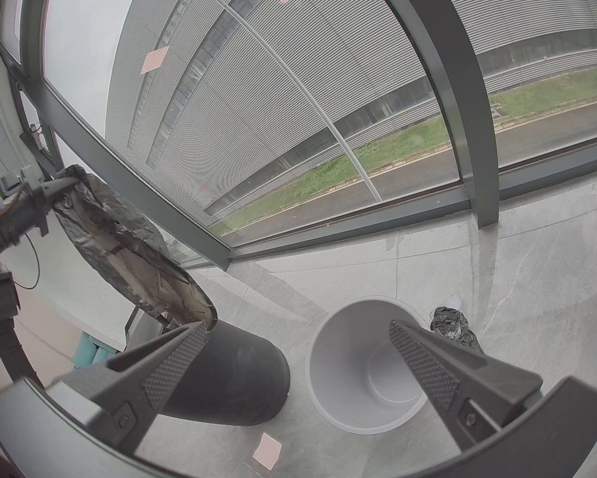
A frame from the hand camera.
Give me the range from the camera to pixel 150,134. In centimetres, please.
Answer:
68 cm
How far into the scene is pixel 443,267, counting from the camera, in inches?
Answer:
19 in
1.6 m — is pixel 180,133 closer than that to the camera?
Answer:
yes
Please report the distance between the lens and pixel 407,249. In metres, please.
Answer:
0.59 m
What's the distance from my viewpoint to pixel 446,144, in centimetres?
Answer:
45 cm
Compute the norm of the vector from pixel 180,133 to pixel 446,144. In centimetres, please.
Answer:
93 cm
